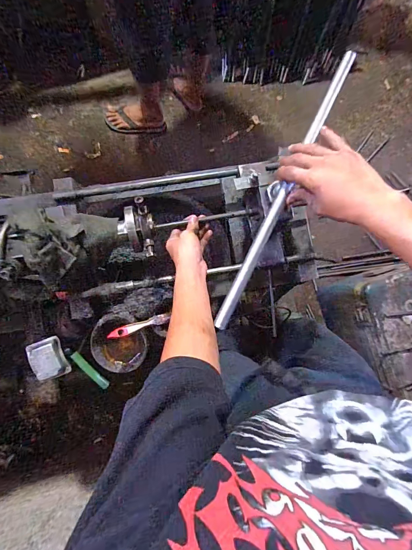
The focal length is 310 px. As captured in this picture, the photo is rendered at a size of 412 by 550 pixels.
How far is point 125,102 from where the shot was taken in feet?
4.312

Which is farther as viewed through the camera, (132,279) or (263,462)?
(132,279)

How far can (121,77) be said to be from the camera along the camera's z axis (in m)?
1.293

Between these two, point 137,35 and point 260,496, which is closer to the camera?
point 260,496

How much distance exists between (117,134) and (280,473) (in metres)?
1.404

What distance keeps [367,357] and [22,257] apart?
1.097 m

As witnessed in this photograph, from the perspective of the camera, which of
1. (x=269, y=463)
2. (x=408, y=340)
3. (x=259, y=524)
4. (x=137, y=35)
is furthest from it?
(x=137, y=35)

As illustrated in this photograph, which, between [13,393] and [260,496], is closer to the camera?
[260,496]

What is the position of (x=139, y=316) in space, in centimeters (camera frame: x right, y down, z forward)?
(-14.0, 8.8, 65.1)

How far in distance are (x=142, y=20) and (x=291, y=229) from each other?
1075 millimetres

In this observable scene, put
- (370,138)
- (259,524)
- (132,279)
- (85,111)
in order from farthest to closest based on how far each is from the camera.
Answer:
(370,138)
(85,111)
(132,279)
(259,524)

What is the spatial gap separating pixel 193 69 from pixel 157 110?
24.1 centimetres

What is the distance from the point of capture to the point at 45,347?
66.3 centimetres

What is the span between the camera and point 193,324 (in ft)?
1.443

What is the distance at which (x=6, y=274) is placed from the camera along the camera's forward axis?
0.521 m

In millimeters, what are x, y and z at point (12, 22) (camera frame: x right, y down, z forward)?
(-724, -946, 1161)

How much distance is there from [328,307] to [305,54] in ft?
3.621

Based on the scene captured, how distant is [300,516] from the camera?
221 mm

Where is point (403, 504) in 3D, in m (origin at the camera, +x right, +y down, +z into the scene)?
(0.146, 0.170, 0.230)

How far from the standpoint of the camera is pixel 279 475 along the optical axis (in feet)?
0.845

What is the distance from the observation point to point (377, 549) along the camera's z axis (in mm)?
198

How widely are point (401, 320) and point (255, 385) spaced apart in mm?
721

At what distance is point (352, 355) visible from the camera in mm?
723
